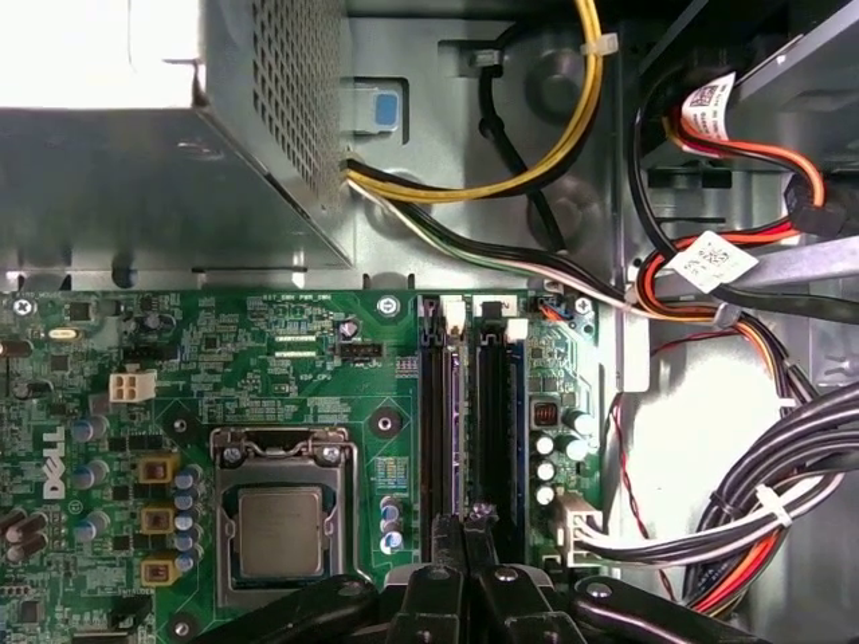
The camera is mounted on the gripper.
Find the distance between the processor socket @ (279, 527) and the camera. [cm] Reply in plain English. The processor socket @ (279, 527) lies at roughly 19.0 centimeters from the camera.
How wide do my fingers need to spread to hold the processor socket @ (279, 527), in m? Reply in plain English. The width across the processor socket @ (279, 527) works out to 0.030 meters.
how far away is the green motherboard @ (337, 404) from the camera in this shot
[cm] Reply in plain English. The depth of the green motherboard @ (337, 404) is 19.7 centimeters.
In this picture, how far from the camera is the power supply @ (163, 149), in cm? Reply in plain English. The estimated depth of the power supply @ (163, 149) from the camera is 6.8 centimeters.
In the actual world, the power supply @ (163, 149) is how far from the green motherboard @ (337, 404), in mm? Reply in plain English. A straight line from the power supply @ (163, 149) to the green motherboard @ (337, 404) would be 139 millimeters long.
